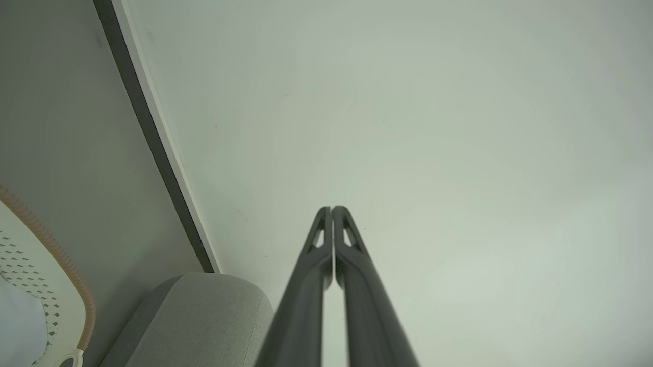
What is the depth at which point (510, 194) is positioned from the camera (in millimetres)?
704

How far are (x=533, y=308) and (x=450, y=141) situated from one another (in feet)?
3.057

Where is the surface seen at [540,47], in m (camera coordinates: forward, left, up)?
(0.498, -0.446, 0.306)

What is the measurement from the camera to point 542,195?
70.2 cm

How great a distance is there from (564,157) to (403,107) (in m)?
0.458

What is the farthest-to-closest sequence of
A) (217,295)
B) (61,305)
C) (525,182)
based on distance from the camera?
(525,182) > (217,295) > (61,305)

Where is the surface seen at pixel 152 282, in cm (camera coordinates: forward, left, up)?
(68.5, 48.8, -25.0)

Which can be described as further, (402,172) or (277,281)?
(277,281)

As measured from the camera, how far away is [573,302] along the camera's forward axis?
997mm

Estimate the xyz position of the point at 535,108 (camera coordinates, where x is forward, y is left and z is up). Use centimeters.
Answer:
(56.7, -49.1, 20.0)

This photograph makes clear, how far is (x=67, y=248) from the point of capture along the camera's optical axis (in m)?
0.452

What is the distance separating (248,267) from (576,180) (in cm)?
107.7

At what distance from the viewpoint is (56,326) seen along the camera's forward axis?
0.342 meters

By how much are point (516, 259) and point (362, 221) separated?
574 mm

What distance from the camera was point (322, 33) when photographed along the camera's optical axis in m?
0.507

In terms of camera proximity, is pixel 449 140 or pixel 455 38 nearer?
pixel 455 38

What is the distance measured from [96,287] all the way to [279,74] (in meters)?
0.612

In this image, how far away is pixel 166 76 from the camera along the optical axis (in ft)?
1.842

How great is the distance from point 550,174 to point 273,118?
29.67 inches

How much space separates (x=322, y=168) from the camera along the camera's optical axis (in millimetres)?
685

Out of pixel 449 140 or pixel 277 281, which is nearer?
pixel 449 140

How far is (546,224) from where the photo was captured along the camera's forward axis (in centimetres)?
76.0

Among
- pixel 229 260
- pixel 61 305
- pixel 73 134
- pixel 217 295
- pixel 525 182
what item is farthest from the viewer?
pixel 229 260
